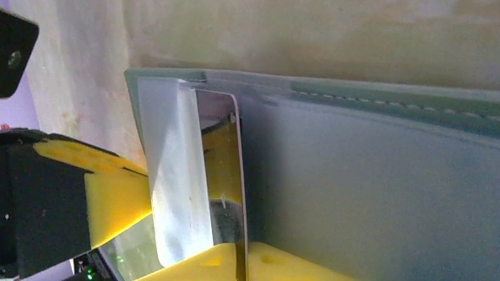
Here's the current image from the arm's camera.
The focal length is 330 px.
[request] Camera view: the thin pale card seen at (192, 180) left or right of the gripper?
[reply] left
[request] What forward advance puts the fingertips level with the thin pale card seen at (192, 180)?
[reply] 0.030 m
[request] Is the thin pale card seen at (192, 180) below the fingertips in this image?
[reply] no
